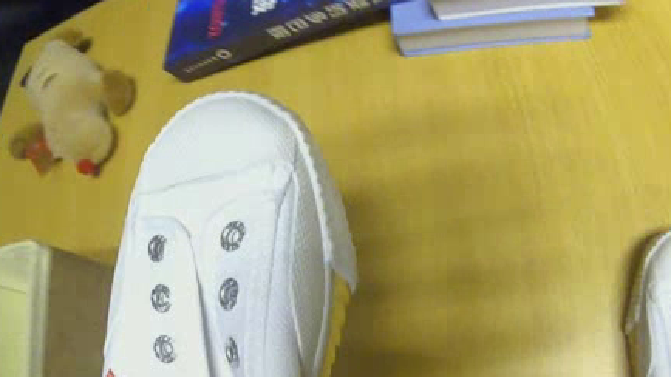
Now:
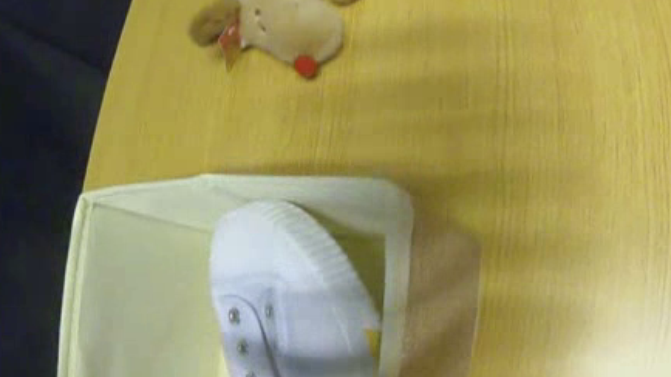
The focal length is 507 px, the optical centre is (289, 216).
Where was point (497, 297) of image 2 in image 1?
hidden
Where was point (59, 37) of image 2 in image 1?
out of view
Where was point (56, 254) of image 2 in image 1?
out of view
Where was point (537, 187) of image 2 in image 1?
hidden
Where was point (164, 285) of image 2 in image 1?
out of view
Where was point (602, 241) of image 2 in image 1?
hidden
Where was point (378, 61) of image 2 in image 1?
[134, 155]
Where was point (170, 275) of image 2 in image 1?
out of view
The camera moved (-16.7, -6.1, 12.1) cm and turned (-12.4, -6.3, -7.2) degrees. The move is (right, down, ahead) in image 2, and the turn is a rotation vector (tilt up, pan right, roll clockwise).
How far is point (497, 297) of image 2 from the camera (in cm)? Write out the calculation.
Same point in image 1: hidden, so can't triangulate
Depth ≈ 31.4 cm
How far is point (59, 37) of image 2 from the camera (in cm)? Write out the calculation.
Same point in image 1: out of view, so can't triangulate
Depth ≈ 90.7 cm
